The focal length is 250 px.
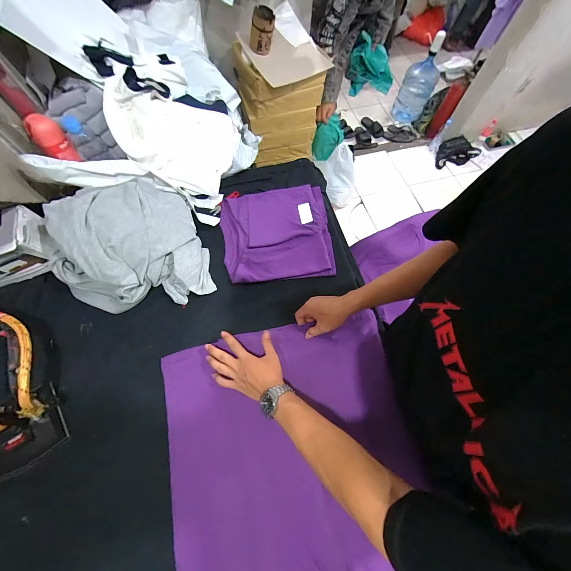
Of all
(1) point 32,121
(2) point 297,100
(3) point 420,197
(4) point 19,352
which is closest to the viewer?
(4) point 19,352

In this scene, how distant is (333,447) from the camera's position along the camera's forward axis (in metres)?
0.35

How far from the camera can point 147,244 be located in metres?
0.58

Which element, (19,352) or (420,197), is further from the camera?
(420,197)

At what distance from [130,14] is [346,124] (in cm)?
172.3

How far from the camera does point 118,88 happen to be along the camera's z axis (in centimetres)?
60.4

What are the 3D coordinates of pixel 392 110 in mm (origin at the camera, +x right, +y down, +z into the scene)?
(879, -1437, 2071)

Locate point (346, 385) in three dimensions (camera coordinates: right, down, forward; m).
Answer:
(0.139, 0.229, 0.577)

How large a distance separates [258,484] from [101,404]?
0.38 metres

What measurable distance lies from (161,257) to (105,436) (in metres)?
0.40

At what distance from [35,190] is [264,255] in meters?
0.60

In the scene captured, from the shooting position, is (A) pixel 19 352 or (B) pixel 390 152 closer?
(A) pixel 19 352

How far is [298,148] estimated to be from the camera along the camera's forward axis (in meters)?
1.33

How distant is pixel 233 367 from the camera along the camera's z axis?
524 mm

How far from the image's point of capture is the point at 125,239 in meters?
0.55

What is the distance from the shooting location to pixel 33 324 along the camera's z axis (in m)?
0.61

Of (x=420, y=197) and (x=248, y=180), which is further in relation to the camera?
(x=420, y=197)

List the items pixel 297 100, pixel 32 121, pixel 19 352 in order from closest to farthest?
pixel 19 352
pixel 32 121
pixel 297 100

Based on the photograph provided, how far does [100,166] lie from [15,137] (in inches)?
6.71

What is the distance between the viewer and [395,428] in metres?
0.53

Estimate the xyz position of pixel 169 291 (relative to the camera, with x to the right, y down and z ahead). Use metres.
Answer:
(-0.286, 0.015, 0.623)

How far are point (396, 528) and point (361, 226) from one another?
5.377 feet

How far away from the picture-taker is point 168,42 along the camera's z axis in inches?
29.01
